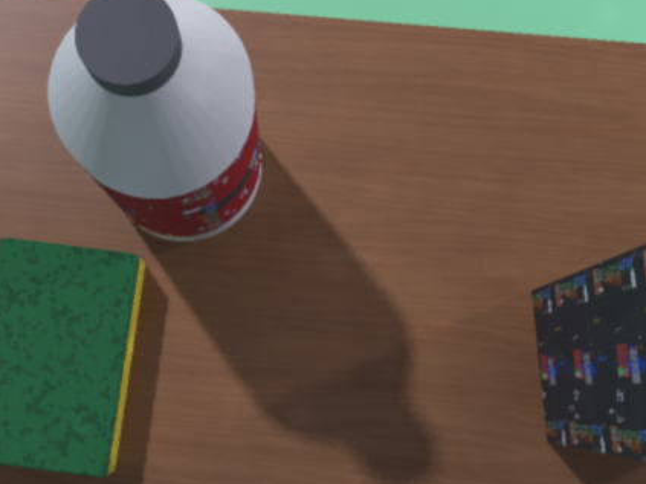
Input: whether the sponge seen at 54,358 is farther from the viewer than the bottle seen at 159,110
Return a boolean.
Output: True
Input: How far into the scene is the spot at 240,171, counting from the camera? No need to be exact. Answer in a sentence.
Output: The depth is 404 mm.
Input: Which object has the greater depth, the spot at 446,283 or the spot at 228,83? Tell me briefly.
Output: Farther: the spot at 446,283
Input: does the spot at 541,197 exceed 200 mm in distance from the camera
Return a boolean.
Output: True
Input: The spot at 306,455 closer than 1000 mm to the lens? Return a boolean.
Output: True
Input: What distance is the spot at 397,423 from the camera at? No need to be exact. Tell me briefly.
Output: Roughly 475 mm.
